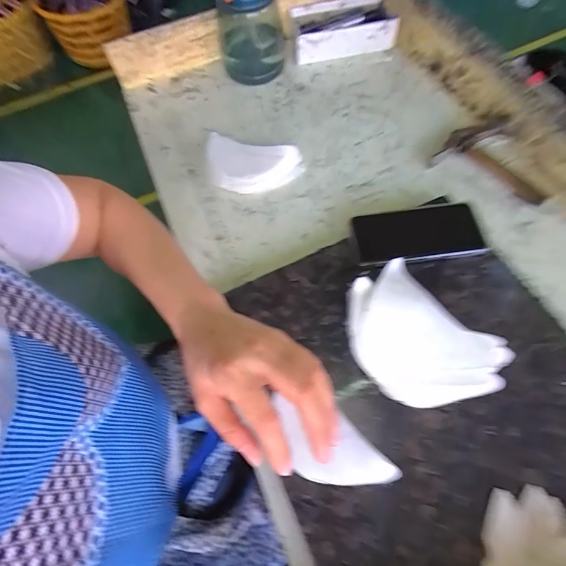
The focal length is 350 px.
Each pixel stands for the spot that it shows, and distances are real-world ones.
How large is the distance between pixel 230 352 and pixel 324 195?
1.116 feet

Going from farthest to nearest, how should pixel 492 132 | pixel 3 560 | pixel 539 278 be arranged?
pixel 492 132
pixel 539 278
pixel 3 560

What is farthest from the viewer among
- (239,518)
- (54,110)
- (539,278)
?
(54,110)

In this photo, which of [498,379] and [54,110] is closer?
[498,379]

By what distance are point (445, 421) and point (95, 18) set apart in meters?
2.28

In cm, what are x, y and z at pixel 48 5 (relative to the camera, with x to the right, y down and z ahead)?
(-117.4, -139.1, 174.1)

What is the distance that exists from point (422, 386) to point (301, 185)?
0.33 metres

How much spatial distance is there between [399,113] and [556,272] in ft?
1.13

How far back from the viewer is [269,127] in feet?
1.97

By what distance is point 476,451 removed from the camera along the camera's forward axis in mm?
342

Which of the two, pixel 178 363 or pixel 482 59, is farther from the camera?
pixel 482 59

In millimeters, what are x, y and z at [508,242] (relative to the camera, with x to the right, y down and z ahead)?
(304, -55, 470)

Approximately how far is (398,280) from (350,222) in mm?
115

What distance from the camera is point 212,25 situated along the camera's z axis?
0.62 m

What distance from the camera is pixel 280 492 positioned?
342 mm

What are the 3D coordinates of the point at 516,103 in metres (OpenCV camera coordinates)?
(0.350, -0.268, 0.520)

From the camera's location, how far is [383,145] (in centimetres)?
55.3

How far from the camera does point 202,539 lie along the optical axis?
1.255 feet

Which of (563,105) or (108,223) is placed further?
(563,105)

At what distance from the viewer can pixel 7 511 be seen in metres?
0.19

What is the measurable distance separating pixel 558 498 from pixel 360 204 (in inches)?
15.36

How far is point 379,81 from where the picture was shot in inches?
24.56

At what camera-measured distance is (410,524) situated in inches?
12.54
